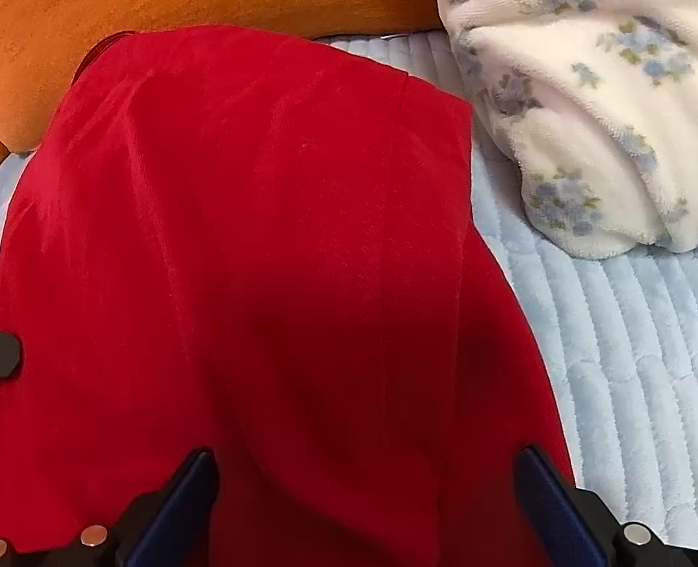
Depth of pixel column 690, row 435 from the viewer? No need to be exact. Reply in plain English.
Pixel column 690, row 435 sits 107 millimeters from the camera.
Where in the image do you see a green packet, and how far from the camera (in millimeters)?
I can't spot any green packet.
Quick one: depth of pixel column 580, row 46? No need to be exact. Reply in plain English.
The scene depth at pixel column 580, row 46 is 113 millimeters.
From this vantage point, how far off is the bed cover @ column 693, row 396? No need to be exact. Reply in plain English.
The bed cover @ column 693, row 396 lies at roughly 115 millimeters from the camera.
